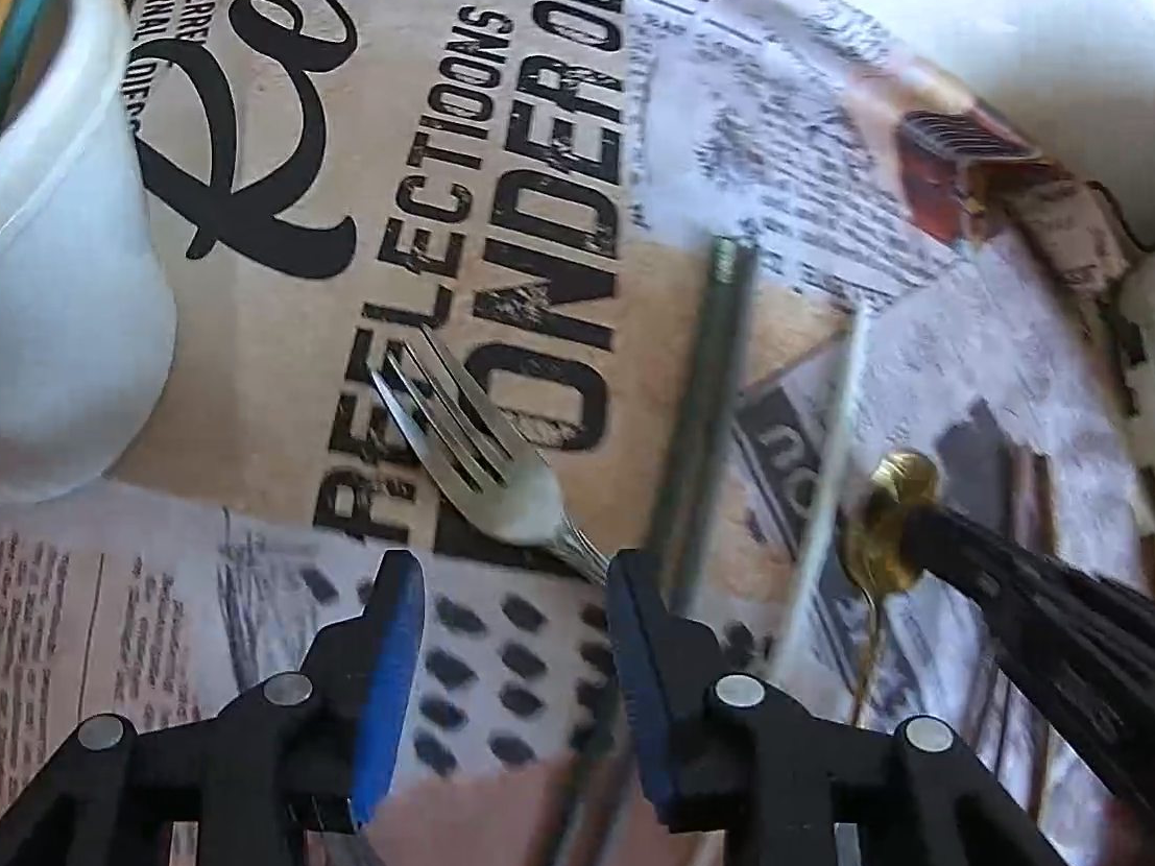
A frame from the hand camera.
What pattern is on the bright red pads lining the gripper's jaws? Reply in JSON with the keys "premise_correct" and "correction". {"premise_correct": false, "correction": "The pads lining the gripper's jaws are blue, not red."}
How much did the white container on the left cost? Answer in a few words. Can't tell from the photo.
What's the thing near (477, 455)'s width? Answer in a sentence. It's about 2.5cm across.
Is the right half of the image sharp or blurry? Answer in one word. Blurry
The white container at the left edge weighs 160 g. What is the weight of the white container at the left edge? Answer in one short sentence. The white container weighs 160 g.
